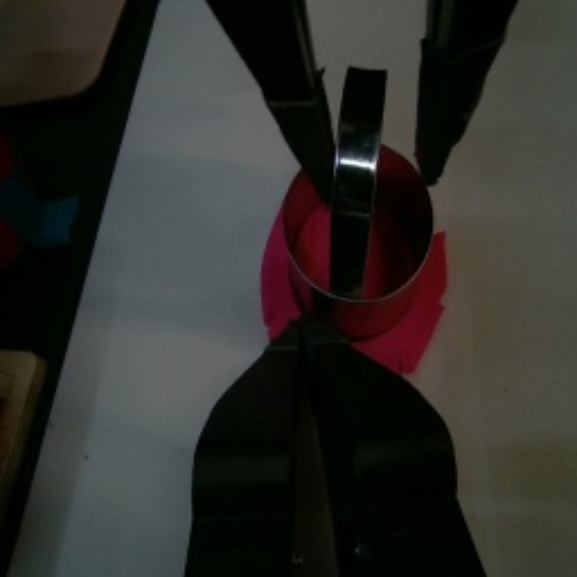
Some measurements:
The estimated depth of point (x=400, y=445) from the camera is 7.2 centimeters.
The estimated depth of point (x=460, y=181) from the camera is 16.1 centimeters.
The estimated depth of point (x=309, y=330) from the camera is 13.7 centimeters.
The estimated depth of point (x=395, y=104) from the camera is 17.8 centimeters.
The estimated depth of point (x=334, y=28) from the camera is 19.7 centimeters.
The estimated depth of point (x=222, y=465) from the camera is 7.1 centimeters.
